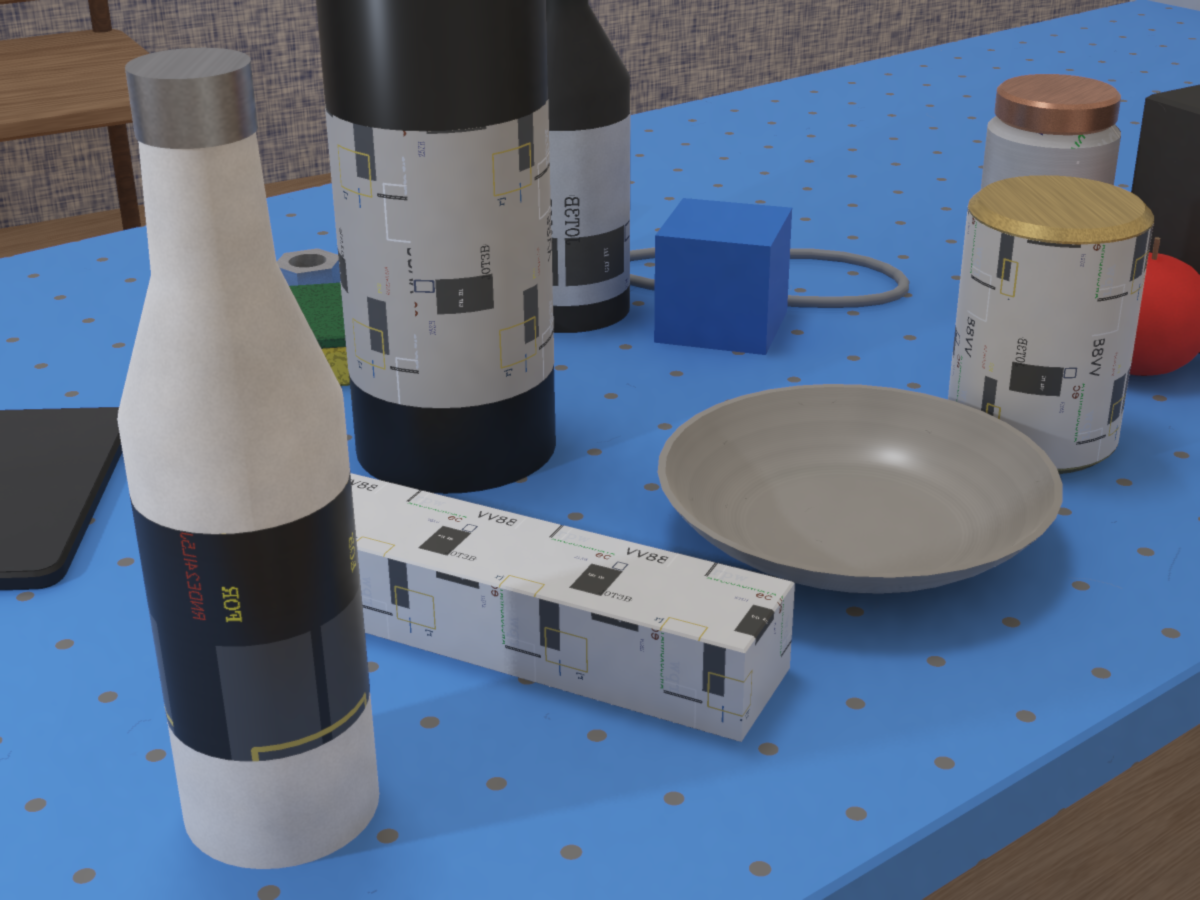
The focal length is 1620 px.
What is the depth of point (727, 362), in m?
0.788
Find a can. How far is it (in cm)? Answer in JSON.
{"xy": [1051, 310], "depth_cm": 64.8}
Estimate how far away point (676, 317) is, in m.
0.800
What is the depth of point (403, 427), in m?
0.665
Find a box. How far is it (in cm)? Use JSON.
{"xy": [572, 608], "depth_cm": 53.5}
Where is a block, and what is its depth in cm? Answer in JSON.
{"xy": [722, 275], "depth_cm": 78.3}
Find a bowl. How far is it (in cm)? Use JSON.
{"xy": [859, 486], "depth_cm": 67.0}
